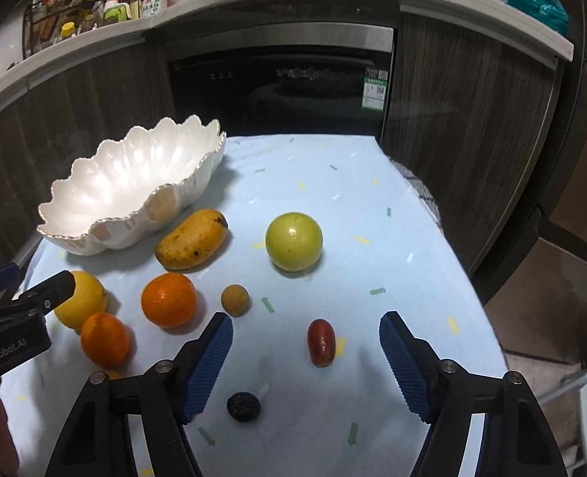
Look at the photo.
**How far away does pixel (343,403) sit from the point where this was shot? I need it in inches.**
Its depth is about 5.3 in.

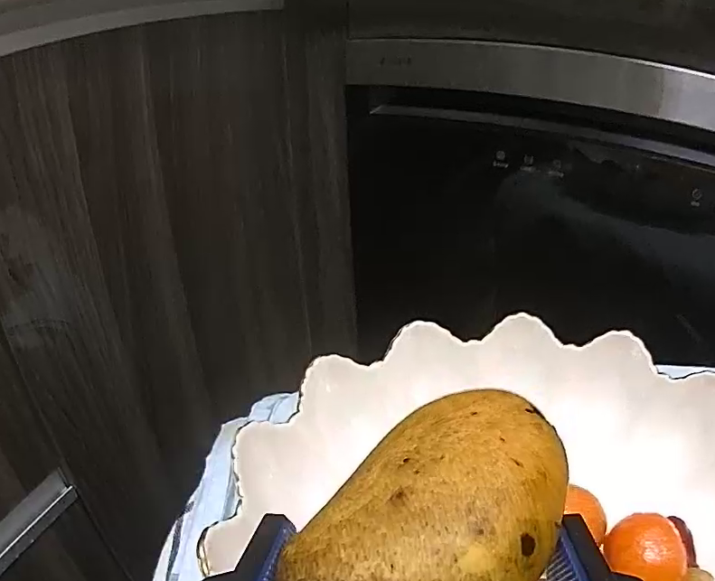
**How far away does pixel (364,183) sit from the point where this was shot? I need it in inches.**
Its depth is about 23.8 in.

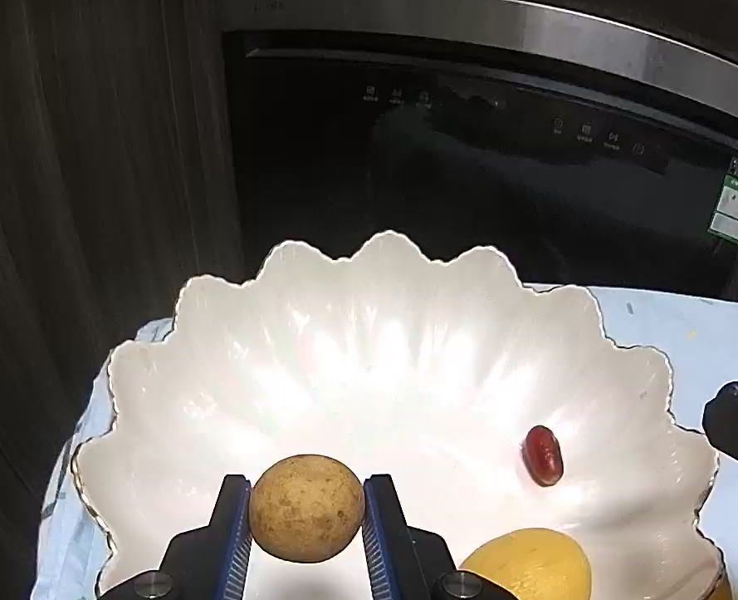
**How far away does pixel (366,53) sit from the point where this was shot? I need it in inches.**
Its depth is about 18.4 in.

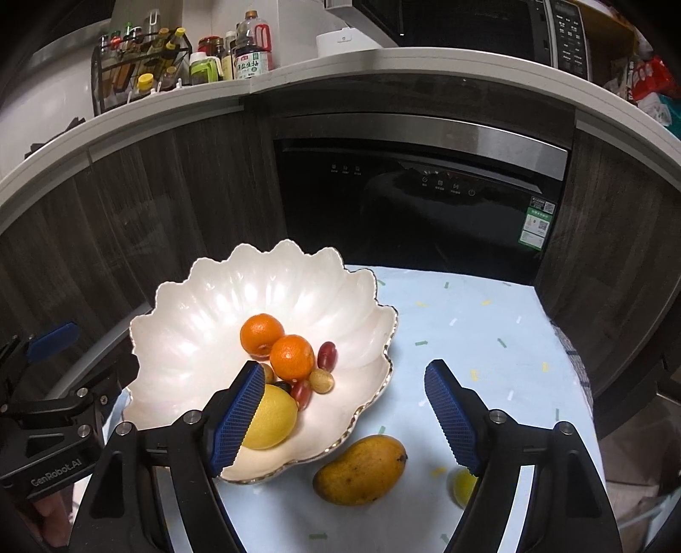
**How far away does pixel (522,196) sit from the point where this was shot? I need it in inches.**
Its depth is about 12.3 in.

